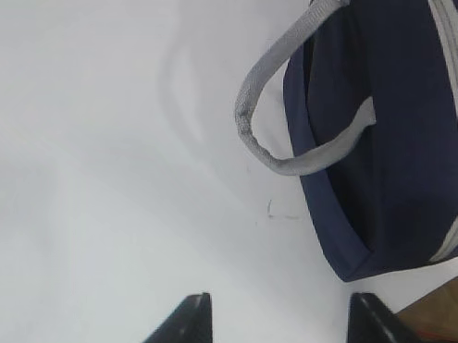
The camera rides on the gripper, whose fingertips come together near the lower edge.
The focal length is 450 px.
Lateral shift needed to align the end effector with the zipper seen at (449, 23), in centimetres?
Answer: right: 9.1 cm
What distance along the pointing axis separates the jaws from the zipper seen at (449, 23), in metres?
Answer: approx. 0.163 m
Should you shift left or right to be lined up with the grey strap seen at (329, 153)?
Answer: right
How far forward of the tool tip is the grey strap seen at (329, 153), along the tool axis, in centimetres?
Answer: approx. 20.7 cm
